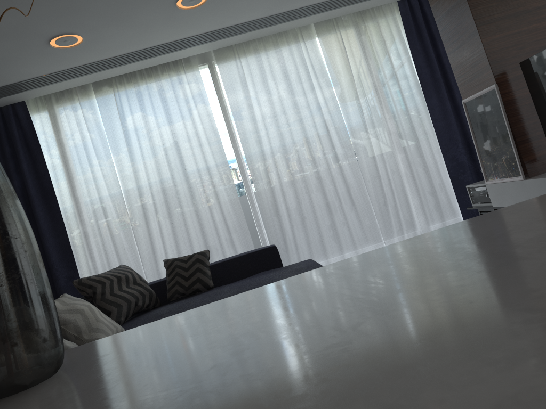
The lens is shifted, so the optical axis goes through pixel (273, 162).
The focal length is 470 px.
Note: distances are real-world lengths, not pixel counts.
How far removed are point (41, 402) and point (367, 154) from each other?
4.71 m

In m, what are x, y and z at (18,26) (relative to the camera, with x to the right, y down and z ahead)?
(-1.77, -0.95, 3.28)

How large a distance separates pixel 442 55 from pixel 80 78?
3.74m

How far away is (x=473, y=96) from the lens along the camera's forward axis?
3640mm

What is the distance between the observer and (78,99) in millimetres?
4781

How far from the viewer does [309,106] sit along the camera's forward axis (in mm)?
4935

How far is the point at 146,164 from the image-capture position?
4.80 m

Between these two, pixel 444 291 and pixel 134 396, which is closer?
pixel 134 396

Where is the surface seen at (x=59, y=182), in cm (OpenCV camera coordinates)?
(-214, 20, 471)

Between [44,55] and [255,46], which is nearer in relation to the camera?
[44,55]

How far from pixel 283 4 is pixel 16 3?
219 cm

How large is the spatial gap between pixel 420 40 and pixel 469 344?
5.30 meters

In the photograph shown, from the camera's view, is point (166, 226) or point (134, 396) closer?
point (134, 396)

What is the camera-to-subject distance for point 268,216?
481 cm

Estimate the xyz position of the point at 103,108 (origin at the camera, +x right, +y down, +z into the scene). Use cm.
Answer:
(-174, -55, 483)

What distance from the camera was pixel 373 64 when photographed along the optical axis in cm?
508

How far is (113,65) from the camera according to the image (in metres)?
4.47

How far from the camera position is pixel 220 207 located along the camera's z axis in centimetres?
477

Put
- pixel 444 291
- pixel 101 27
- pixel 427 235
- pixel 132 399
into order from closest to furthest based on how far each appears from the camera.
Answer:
pixel 132 399
pixel 444 291
pixel 427 235
pixel 101 27

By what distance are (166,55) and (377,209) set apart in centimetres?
264

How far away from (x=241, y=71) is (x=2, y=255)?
3.77 meters

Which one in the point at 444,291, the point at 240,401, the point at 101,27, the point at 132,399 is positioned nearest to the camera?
the point at 240,401

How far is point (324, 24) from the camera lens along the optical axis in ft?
16.6
